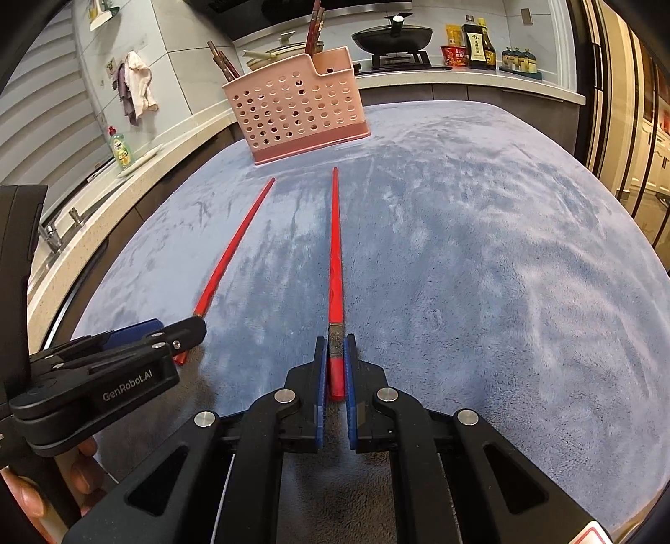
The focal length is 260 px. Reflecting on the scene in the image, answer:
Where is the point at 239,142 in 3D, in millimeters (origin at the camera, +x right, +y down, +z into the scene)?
(-245, -348, 553)

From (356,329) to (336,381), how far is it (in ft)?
0.103

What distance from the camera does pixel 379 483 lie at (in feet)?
0.264

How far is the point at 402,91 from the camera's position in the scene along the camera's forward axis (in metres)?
0.622

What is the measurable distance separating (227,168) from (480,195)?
1.345 feet

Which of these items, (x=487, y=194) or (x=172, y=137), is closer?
(x=487, y=194)

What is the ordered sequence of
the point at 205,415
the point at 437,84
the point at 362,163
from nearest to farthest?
the point at 205,415 → the point at 362,163 → the point at 437,84

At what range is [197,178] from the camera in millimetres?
436

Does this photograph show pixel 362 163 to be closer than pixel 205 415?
No

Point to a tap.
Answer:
(52, 234)

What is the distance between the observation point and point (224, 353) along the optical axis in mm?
143

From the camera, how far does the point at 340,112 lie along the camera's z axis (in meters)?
0.304

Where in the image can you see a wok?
[393,35]

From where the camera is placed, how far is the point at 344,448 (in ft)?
0.309

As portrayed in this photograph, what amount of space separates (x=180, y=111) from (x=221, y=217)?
0.820 meters

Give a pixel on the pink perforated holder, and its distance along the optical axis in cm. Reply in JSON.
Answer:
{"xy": [292, 109], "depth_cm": 29.8}

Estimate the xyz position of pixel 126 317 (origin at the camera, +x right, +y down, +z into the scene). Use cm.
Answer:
(-21.2, 3.7, 19.7)

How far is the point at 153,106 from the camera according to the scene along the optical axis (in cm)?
62.4

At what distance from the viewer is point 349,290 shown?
152 millimetres

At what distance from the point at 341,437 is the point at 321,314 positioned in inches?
2.76
